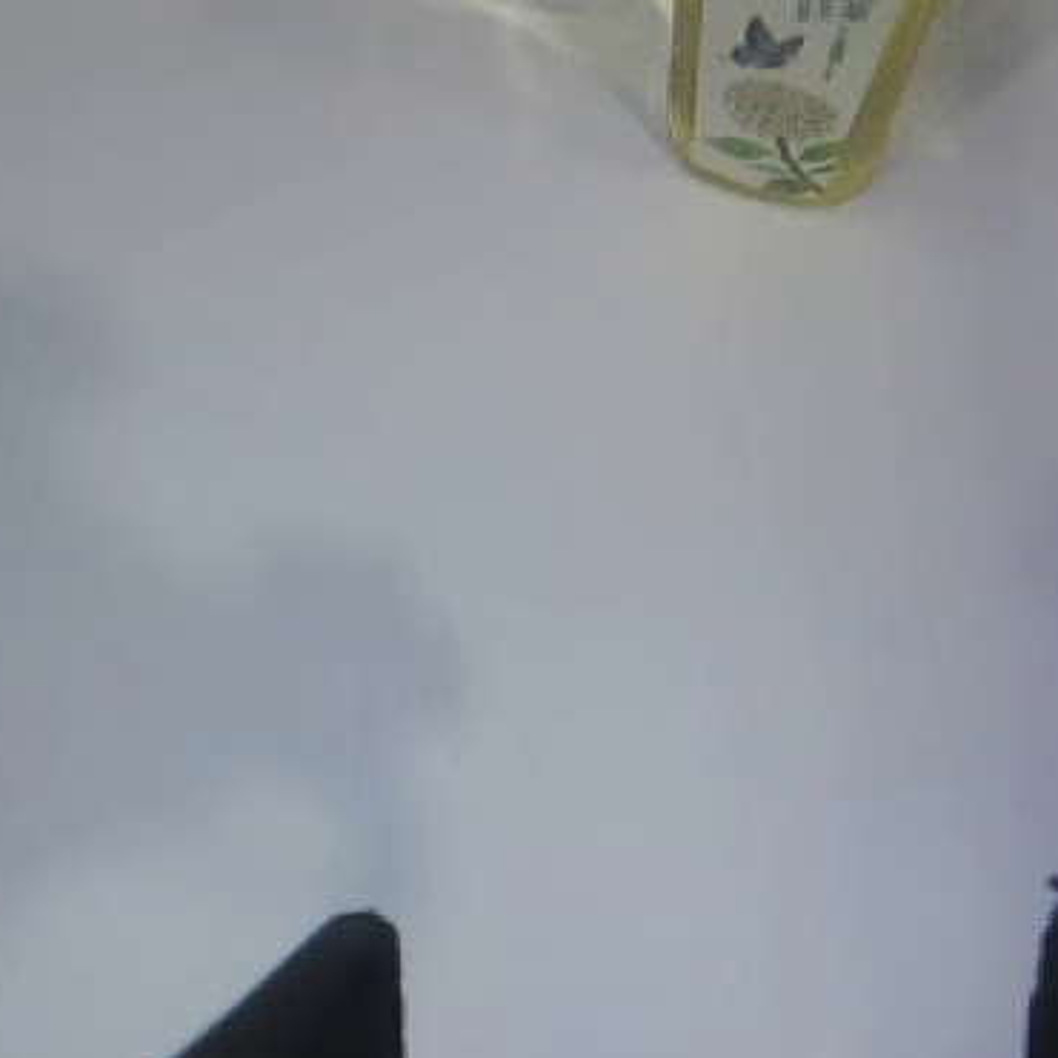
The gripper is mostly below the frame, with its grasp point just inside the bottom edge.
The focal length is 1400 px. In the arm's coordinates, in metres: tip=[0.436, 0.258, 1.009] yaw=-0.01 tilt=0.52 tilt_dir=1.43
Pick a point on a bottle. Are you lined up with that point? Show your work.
Bottle: at (802, 101)
Spot straight below the gripper: (632, 901)
Offset right in the picture ~ 0.037 m
Offset up in the picture ~ 0.192 m
Picture right, in the arm's axes = (cos(yaw), sin(yaw)) = (cos(-0.01), sin(-0.01)) = (1.000, -0.010)
Picture up, in the arm's axes = (-sin(yaw), cos(yaw)) = (0.010, 1.000)
Move = offset right * picture right + offset up * picture up = 0.037 * (1.000, -0.010) + 0.192 * (0.010, 1.000) = (0.039, 0.192) m
Target = tip + move = (0.436, 0.258) + (0.039, 0.192) = (0.475, 0.450) m
Distance to move = sqrt(0.039**2 + 0.192**2) = 0.196 m
Lined up (within 0.02 m)? 0.196 >= 0.02, so no
